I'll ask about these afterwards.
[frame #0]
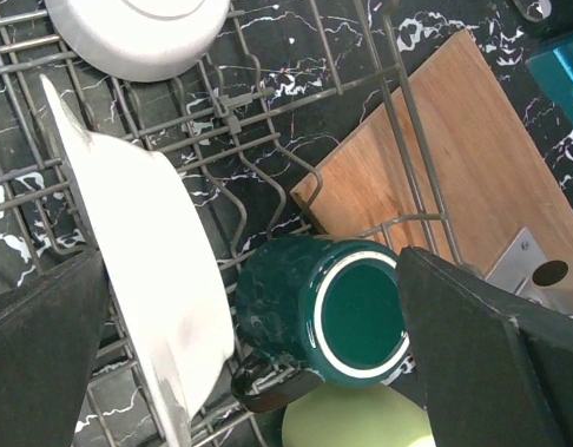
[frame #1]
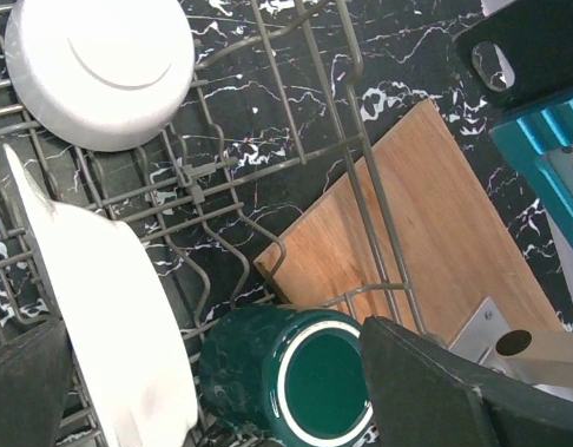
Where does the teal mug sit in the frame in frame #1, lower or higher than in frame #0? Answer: Lower
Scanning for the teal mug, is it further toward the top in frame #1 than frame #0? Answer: No
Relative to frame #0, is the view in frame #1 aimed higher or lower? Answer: Higher
